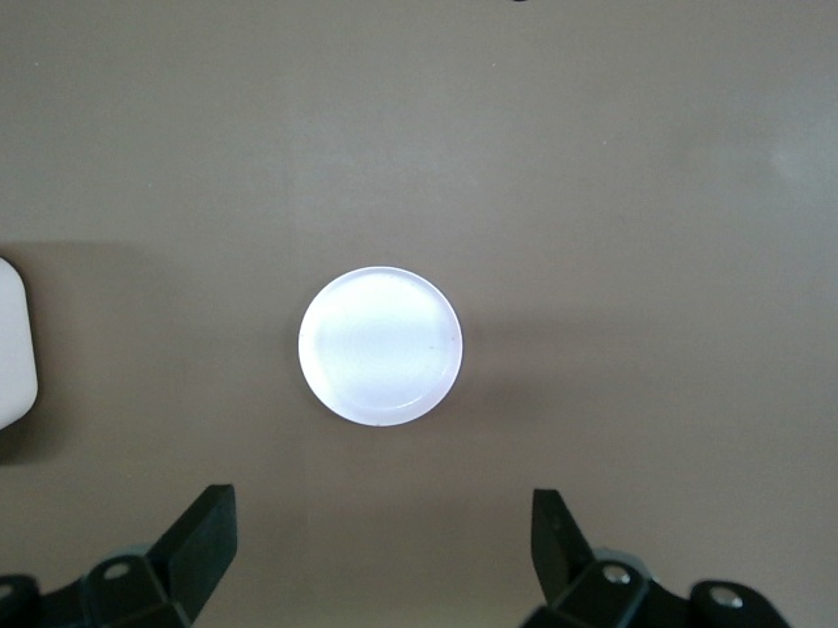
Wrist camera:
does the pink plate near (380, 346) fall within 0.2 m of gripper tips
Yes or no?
No.

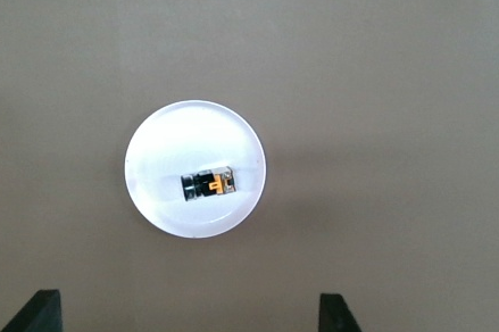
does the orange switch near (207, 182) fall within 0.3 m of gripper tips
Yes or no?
No.

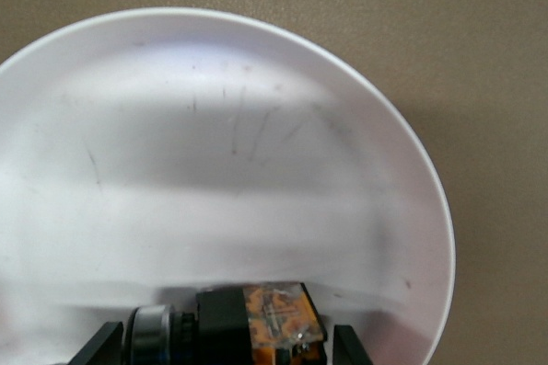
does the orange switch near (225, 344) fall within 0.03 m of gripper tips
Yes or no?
No.

